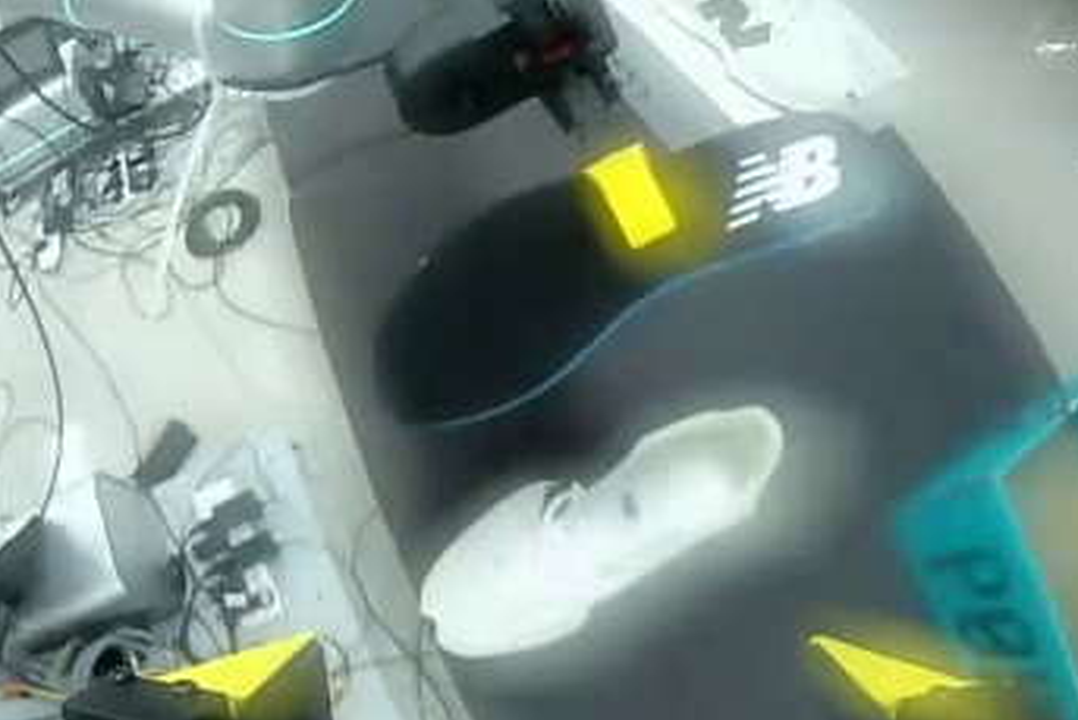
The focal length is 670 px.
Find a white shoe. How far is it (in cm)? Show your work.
Pixel: (520, 580)
Edge pixels: (437, 632), (768, 415)
Size in pixels = √((768 − 437)² + (632 − 415)²) = 396 px
Real size ≈ 27.8 cm
Depth = focal length × real size ÷ size in pixels = 670 × 27.8 ÷ 396 = 47.0 cm
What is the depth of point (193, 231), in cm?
143.4
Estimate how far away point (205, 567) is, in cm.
105.0
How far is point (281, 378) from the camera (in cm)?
133.3
